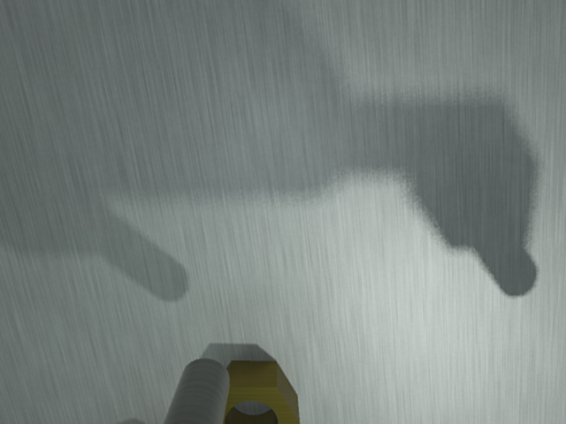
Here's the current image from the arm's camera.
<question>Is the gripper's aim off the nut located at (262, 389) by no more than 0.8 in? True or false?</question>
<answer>False</answer>
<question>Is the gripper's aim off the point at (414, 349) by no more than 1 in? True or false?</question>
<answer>True</answer>
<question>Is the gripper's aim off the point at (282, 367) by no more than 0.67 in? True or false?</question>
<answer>False</answer>
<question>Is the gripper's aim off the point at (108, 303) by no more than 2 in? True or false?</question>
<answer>False</answer>
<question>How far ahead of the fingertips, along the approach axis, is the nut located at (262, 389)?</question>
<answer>~1.4 cm</answer>
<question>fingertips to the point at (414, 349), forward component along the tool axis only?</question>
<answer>~2.9 cm</answer>
